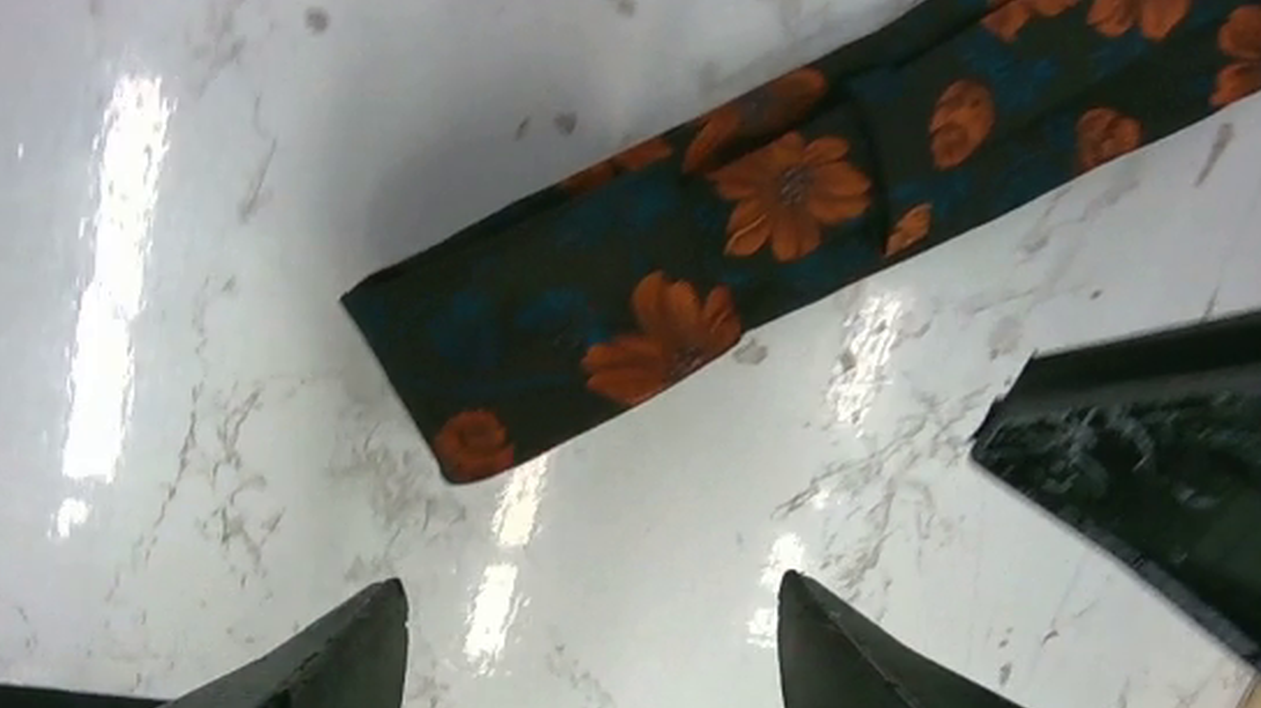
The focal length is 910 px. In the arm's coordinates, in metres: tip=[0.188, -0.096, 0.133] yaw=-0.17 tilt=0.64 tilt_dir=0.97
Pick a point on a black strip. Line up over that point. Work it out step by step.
Black strip: at (588, 271)
Where the gripper would land: (503, 478)
Gap right in the picture ≈ 0.020 m
Gap up in the picture ≈ 0.048 m
Picture right, in the arm's axes = (cos(yaw), sin(yaw)) = (cos(-0.17), sin(-0.17)) = (0.986, -0.169)
Picture up, in the arm's axes = (-sin(yaw), cos(yaw)) = (0.169, 0.986)
Move = gap right * picture right + gap up * picture up = 0.020 * (0.986, -0.169) + 0.048 * (0.169, 0.986) = (0.028, 0.044) m
Goal = tip + move = (0.188, -0.096) + (0.028, 0.044) = (0.216, -0.052) m
Distance to move = sqrt(0.028^2 + 0.044^2) = 0.052 m
Already lined up (within 0.02 m)? 0.052 >= 0.02, so no
